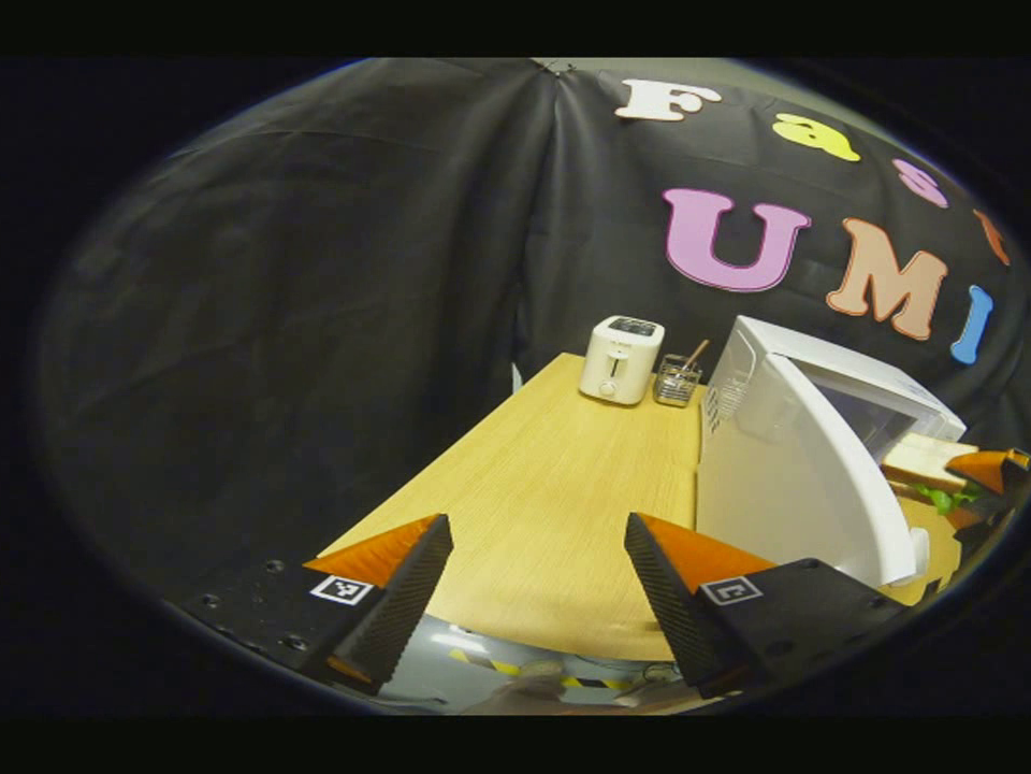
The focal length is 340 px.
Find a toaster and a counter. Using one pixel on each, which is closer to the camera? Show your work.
Toaster: pixel (621, 359), depth ≈ 59.7 cm
Counter: pixel (542, 484), depth ≈ 43.3 cm
Compare the depths: 43.3 < 59.7
Closer: counter
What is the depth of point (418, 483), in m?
0.401
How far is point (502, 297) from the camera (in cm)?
79.2
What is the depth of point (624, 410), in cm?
65.1
